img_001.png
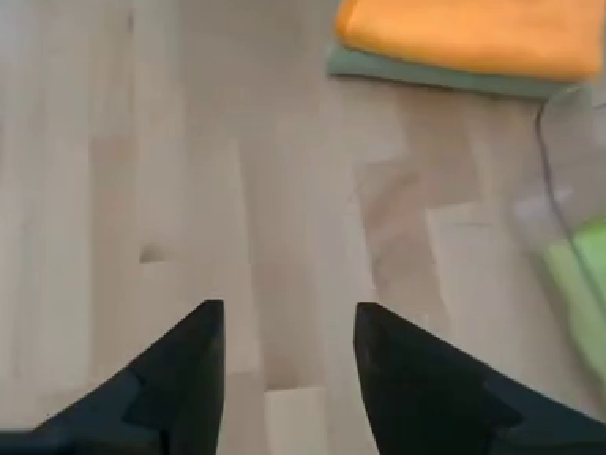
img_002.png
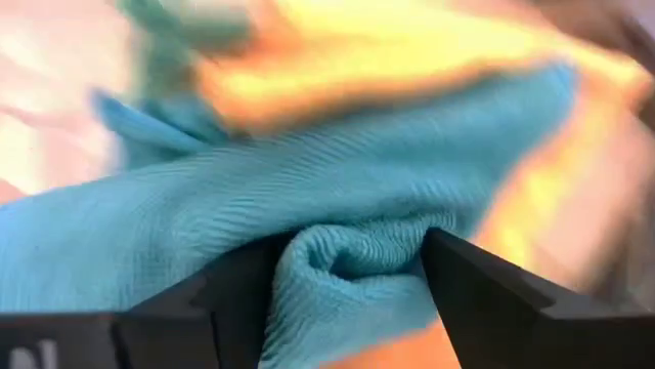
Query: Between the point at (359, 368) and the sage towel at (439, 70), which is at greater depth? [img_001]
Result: sage towel at (439, 70)
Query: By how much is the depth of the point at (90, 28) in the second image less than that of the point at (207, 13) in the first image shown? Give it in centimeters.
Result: 35.4
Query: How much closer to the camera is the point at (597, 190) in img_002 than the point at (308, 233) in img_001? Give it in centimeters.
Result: 21.6
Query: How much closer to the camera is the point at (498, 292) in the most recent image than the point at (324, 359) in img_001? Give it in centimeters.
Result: 31.5
